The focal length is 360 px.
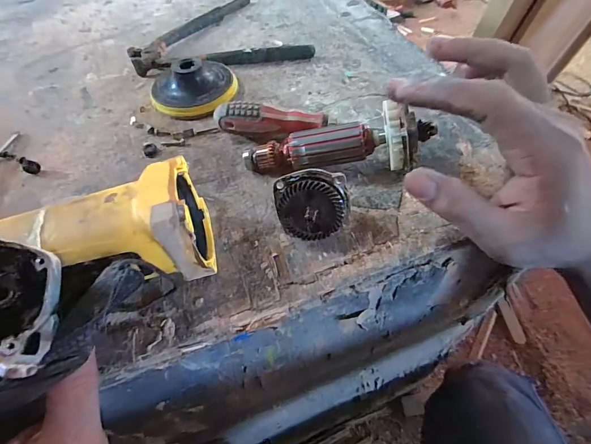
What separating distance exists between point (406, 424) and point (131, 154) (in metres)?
0.817

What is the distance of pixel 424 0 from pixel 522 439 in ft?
8.396

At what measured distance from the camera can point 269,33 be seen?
47.0cm

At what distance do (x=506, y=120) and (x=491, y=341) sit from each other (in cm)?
86.4

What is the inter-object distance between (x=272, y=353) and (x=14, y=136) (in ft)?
1.114

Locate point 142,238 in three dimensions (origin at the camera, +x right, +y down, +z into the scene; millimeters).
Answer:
(-90, 10, 209)

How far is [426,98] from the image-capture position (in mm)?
201

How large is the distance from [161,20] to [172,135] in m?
0.281

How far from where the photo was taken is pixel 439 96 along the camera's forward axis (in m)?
0.198

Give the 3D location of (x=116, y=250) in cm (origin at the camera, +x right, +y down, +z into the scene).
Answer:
(-10.5, 1.7, 20.8)

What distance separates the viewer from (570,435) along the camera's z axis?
2.532 feet

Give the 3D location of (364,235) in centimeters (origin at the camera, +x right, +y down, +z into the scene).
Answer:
(5.1, 1.0, 26.3)

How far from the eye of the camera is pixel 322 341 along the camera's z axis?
31.5 cm

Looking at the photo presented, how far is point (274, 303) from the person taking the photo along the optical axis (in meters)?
0.238

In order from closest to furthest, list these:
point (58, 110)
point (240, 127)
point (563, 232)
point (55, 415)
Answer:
point (55, 415) → point (563, 232) → point (240, 127) → point (58, 110)

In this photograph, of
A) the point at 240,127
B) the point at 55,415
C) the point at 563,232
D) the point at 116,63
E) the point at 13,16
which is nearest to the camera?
the point at 55,415

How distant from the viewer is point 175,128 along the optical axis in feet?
1.172

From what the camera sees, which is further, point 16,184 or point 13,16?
point 13,16

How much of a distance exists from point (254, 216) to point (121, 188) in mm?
98

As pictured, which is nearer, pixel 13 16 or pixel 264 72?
pixel 264 72

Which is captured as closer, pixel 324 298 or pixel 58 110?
pixel 324 298

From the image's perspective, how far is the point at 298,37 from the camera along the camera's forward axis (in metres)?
0.458

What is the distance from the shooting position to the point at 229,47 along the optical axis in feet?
1.487
